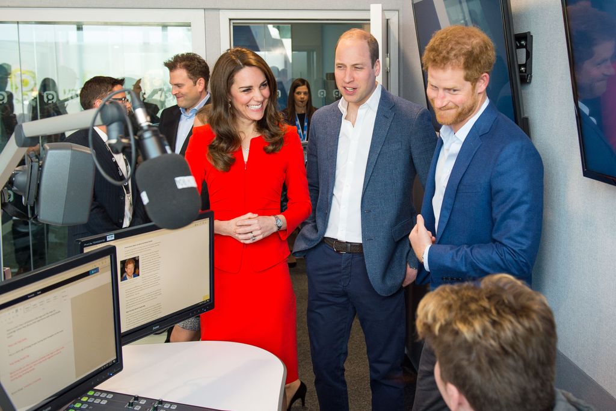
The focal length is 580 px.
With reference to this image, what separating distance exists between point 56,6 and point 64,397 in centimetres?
346

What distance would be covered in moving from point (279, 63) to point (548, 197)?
335 centimetres

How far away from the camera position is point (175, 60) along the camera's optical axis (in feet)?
12.2

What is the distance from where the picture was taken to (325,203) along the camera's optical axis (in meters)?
2.43

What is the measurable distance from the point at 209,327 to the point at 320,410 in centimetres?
77

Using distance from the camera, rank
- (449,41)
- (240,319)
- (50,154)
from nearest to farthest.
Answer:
(50,154)
(449,41)
(240,319)

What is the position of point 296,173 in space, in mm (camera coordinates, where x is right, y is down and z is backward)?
(-48, -133, -2371)

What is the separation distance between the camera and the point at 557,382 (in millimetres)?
2018

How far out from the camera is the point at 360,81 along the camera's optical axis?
233 cm

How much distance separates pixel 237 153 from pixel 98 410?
1.10 metres

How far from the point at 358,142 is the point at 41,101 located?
2859 millimetres

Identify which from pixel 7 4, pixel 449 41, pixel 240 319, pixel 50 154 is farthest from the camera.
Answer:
pixel 7 4

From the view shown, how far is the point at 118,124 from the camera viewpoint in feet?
3.43

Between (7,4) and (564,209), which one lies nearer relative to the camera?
(564,209)

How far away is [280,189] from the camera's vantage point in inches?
93.0

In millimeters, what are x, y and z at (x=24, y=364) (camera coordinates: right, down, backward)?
(-614, 346, -1259)

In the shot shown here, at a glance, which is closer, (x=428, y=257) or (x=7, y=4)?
(x=428, y=257)

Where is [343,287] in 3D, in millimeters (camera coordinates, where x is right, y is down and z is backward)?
(149, 343, -2418)

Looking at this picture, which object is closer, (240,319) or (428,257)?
(428,257)

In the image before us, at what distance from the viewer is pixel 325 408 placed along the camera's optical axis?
2.60 meters

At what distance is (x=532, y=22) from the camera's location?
2.03 meters

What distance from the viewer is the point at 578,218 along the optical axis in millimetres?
1834

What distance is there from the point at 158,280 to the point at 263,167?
0.73m
